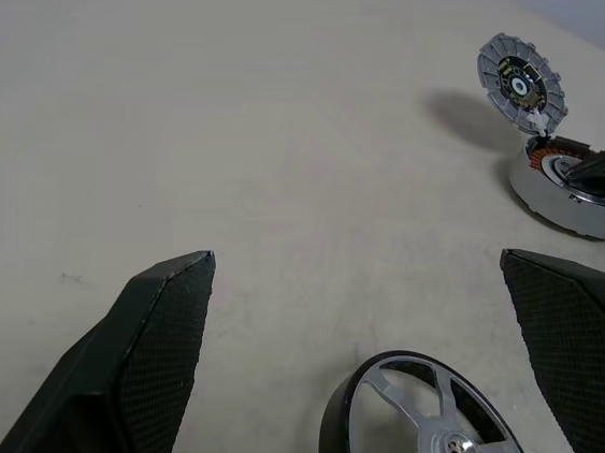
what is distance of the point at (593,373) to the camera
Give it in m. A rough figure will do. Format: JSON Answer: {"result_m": 0.07}
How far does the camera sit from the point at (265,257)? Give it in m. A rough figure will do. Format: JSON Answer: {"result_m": 0.20}
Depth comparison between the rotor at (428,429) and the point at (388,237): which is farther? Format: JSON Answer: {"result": "point at (388,237)"}
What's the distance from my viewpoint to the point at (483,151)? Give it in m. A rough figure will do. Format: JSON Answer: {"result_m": 0.31}
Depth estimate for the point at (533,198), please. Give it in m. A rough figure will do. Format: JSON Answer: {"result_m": 0.27}
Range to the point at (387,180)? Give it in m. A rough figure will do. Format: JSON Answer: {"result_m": 0.27}
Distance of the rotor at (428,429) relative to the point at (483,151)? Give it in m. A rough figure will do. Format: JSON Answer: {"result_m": 0.23}
